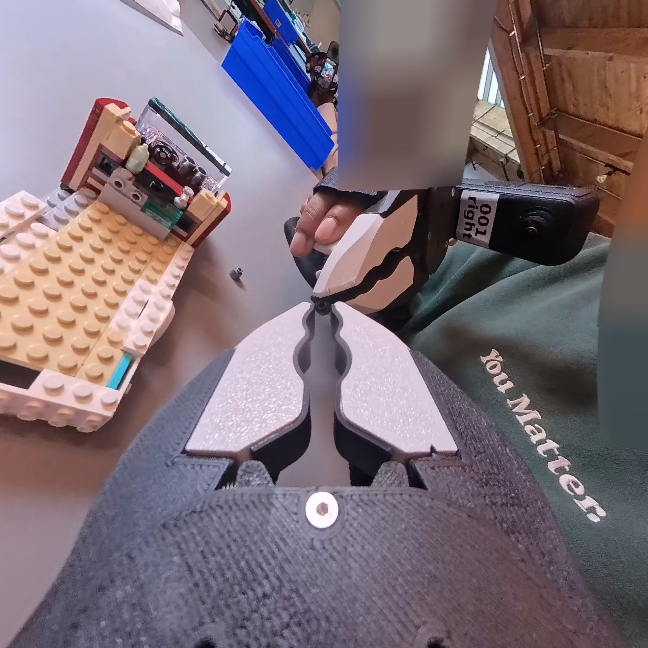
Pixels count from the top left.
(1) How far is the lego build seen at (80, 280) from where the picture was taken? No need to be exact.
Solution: 0.11 m
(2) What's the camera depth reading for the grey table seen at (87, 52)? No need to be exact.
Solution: 0.22 m
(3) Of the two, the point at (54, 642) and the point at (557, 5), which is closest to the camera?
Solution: The point at (54, 642)
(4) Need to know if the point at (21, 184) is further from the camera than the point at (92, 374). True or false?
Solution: True
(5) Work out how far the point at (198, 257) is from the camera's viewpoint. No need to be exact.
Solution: 0.20 m
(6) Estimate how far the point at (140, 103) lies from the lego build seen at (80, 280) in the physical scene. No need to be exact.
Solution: 0.23 m
